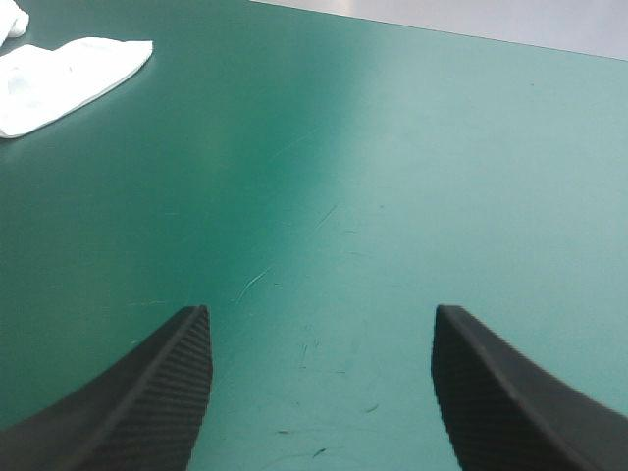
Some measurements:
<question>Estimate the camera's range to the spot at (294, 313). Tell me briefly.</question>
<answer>Depth: 28.1 centimetres.</answer>
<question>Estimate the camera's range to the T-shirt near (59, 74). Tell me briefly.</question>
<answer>Depth: 45.8 centimetres.</answer>
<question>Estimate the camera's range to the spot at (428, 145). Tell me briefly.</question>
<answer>Depth: 42.7 centimetres.</answer>
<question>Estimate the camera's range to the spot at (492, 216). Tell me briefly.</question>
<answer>Depth: 35.7 centimetres.</answer>
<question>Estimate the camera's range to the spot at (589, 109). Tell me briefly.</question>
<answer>Depth: 49.7 centimetres.</answer>
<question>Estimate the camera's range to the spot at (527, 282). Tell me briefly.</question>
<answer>Depth: 31.0 centimetres.</answer>
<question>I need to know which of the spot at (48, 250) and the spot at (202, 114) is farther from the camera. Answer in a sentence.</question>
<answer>The spot at (202, 114) is farther.</answer>
